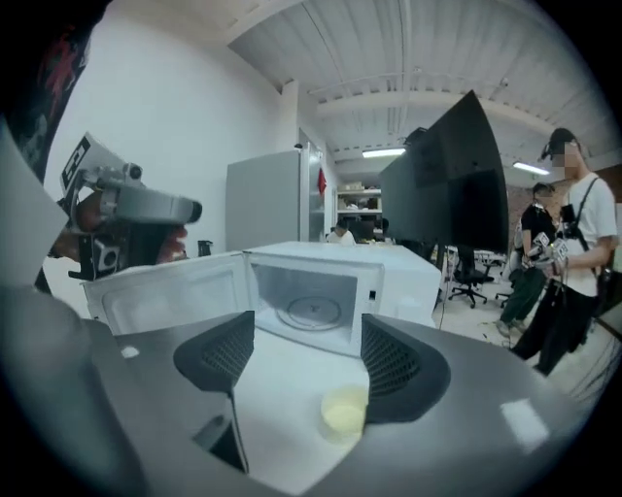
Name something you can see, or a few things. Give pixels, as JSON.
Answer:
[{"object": "person", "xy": [574, 262]}, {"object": "black monitor", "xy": [446, 194]}, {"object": "cup", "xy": [343, 411]}]

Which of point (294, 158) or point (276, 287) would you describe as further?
point (294, 158)

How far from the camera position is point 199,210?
5.16 inches

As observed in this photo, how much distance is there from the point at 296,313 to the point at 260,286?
14.6cm

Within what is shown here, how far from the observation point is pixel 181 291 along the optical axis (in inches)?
9.08

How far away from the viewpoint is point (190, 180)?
70.7 centimetres

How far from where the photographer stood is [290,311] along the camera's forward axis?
461 mm

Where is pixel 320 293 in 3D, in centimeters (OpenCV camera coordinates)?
(3.5, 19.2, 54.4)

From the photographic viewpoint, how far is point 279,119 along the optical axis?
1.341 m

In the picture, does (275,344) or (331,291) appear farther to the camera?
(331,291)

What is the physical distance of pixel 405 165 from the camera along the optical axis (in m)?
0.946

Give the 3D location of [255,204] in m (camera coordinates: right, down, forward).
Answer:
(-0.313, -0.220, 0.777)

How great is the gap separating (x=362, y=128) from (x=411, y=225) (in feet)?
7.784

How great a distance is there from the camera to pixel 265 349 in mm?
335

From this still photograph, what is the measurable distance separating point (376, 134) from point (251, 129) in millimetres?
2487

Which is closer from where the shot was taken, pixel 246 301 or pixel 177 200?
pixel 177 200

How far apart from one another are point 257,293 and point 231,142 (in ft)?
3.800

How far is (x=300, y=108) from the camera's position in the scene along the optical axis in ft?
4.351
